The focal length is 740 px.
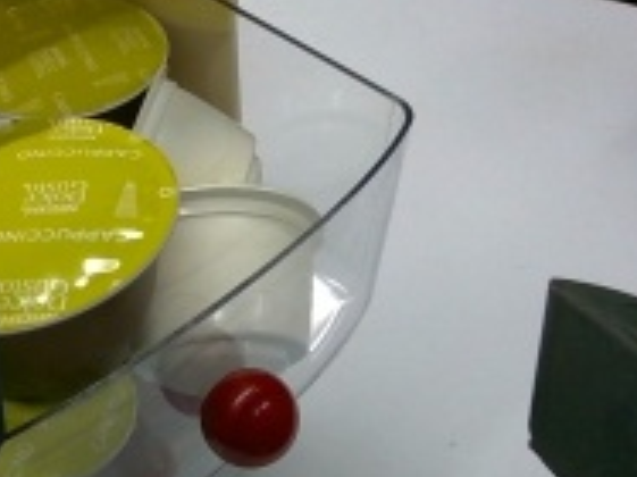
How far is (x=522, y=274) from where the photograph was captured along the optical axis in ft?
1.111

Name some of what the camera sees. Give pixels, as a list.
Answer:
- small red knob (250, 417)

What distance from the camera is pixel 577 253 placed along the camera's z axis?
1.143ft

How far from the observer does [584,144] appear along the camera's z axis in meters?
0.411

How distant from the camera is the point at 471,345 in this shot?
0.307 metres

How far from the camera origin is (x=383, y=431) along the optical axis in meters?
0.276

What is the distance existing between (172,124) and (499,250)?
21.2 centimetres

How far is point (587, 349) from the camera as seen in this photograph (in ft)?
0.302

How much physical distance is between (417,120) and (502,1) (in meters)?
0.166

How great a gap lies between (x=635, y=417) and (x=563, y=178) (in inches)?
12.65

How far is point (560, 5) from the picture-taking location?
535 mm

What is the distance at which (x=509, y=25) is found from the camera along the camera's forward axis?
51.5 centimetres

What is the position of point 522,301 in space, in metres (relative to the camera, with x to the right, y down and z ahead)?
(0.084, 0.027, 0.326)

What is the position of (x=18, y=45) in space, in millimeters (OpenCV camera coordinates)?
(-78, -50, 186)

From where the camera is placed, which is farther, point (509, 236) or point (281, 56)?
point (509, 236)

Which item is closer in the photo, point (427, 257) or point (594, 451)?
point (594, 451)

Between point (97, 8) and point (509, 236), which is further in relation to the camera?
point (509, 236)

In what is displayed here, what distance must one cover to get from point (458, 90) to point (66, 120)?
326 mm
